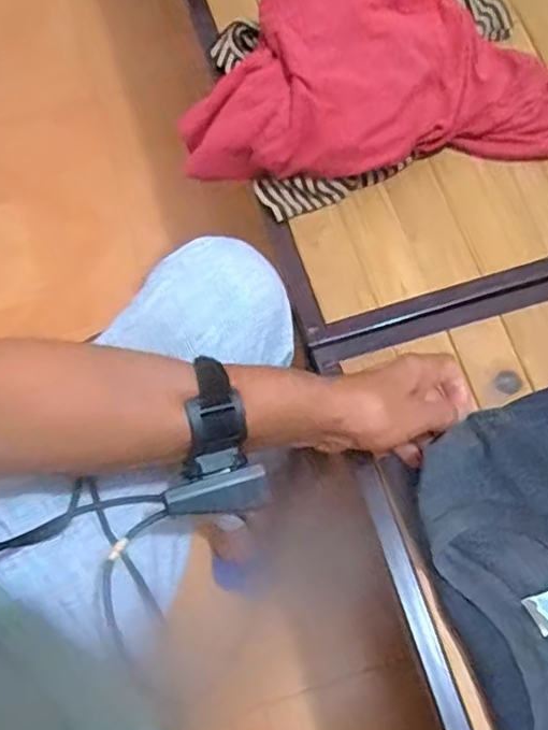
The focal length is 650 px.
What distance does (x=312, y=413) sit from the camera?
0.431m

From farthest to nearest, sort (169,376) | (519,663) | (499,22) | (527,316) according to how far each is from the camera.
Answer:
(499,22) → (527,316) → (519,663) → (169,376)

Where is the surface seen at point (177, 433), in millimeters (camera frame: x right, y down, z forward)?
(-60, 44, 408)

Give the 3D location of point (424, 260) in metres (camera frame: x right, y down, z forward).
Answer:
(0.140, -0.095, 0.612)

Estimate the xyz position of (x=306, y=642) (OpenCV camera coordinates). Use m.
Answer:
(0.044, 0.372, 0.838)

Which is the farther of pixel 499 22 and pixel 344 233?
pixel 499 22

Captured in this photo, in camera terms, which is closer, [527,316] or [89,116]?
[527,316]

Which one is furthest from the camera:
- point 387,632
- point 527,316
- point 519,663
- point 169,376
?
point 387,632

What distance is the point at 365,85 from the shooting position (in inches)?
23.55

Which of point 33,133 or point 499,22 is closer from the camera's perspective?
point 499,22

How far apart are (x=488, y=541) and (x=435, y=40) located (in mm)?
455

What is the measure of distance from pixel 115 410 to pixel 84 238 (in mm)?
789

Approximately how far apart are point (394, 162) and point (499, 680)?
0.452 metres

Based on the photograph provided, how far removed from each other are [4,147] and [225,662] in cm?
96.8

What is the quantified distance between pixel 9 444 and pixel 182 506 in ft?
0.373

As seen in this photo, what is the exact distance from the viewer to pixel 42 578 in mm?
464

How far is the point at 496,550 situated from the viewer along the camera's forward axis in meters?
0.477

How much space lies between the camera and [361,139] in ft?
1.928

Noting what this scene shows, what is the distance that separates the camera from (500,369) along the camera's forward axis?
0.563 m

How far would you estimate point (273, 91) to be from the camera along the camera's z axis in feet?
1.958

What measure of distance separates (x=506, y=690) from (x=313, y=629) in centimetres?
42.3

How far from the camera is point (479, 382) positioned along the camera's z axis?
0.562 metres

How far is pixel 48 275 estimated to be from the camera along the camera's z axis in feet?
3.652
